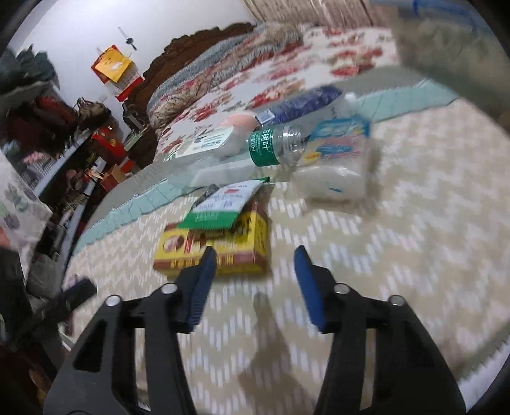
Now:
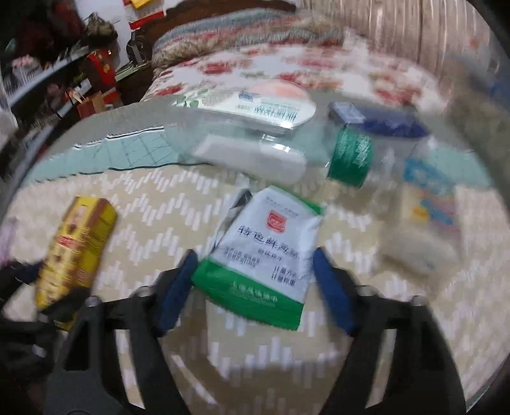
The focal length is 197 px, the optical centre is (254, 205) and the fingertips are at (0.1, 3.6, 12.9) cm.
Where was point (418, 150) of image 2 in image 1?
[339, 109]
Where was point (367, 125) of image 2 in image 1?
[278, 118]
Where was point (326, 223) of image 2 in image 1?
[267, 193]
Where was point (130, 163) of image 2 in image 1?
[154, 206]
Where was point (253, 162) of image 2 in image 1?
[225, 176]
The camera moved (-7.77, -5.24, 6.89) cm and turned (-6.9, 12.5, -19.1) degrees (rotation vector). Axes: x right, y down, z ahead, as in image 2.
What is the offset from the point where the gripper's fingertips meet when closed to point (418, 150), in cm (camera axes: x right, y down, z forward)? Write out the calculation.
Match in image 1: (339, 109)
Lens distortion: too large to triangulate
Estimated depth ≈ 13.7 cm
Right of the camera ≈ 16.1 cm
Down from the camera ≈ -5.4 cm
Offset = (right, down, depth) - fingertips = (16.1, -5.4, 13.7) - (0.1, 3.6, 12.9) = (16.0, -9.0, 0.8) cm
Between the fingers? no
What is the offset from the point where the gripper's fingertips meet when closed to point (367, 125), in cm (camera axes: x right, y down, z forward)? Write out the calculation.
Match in image 1: (278, 118)
Lens distortion: too large to triangulate
Estimated depth ≈ 13.8 cm
Right of the camera ≈ 9.6 cm
Down from the camera ≈ -6.8 cm
Offset = (right, down, depth) - fingertips = (9.6, -6.8, 13.8) - (0.1, 3.6, 12.9) = (9.5, -10.4, 0.9) cm
Between the fingers? no
